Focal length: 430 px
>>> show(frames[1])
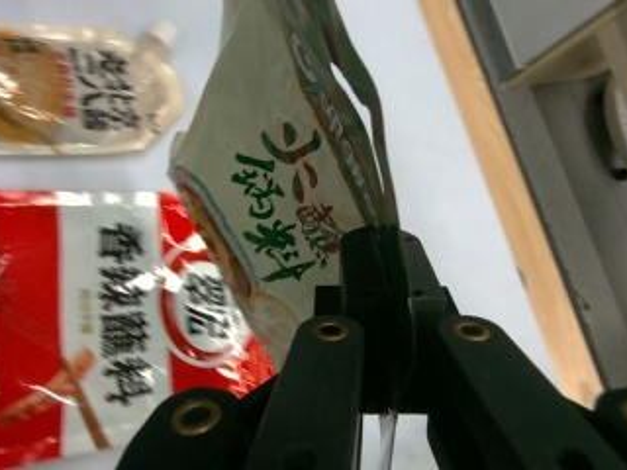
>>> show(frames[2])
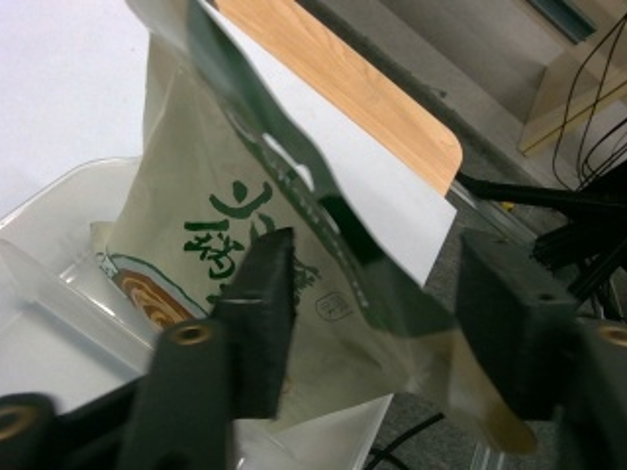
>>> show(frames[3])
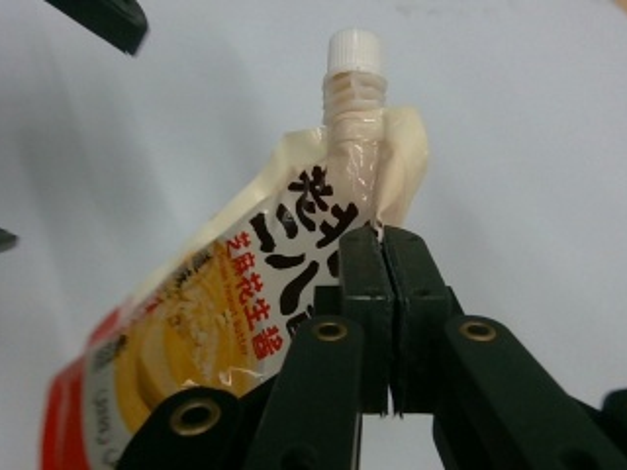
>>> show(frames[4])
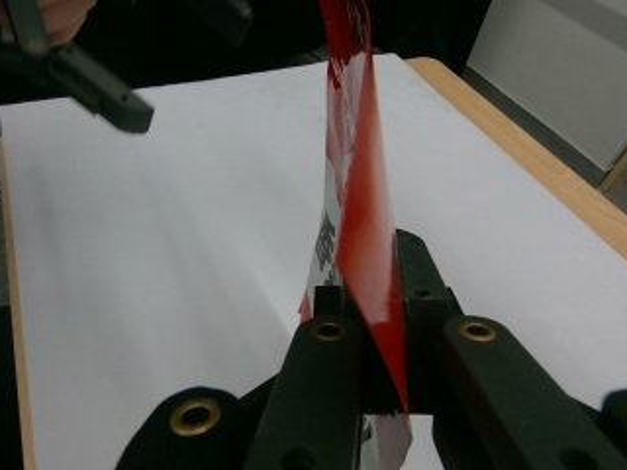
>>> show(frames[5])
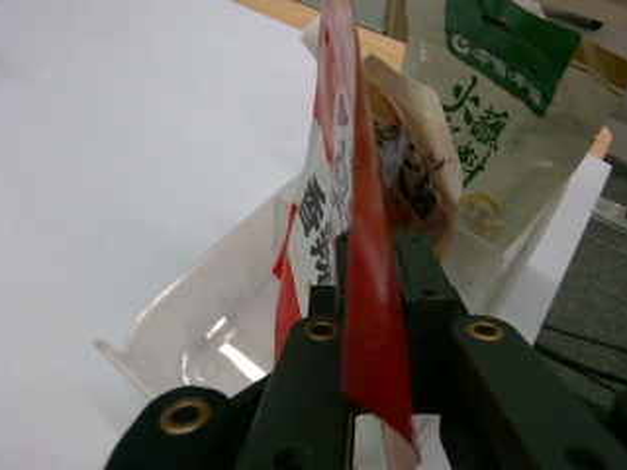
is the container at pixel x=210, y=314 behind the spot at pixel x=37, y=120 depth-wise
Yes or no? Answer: No
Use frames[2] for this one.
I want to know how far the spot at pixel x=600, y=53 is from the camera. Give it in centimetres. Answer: 104.5
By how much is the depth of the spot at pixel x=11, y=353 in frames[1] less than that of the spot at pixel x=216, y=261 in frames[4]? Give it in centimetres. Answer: 13.1
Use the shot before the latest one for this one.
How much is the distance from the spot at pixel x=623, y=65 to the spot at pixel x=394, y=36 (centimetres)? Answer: 73.8
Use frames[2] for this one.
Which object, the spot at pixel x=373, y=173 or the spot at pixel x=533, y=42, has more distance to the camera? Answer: spot at pixel x=533, y=42
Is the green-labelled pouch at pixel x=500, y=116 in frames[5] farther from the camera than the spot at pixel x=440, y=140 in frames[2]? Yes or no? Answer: No
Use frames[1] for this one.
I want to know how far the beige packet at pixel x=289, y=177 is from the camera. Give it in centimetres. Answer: 13.8
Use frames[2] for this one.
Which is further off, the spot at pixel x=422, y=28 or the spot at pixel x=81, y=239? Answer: spot at pixel x=422, y=28
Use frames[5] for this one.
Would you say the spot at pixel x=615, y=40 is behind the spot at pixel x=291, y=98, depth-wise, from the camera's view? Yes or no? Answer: Yes
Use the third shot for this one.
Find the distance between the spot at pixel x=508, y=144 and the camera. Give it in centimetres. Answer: 25.0
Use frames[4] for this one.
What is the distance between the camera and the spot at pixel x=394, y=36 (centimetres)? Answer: 152.4
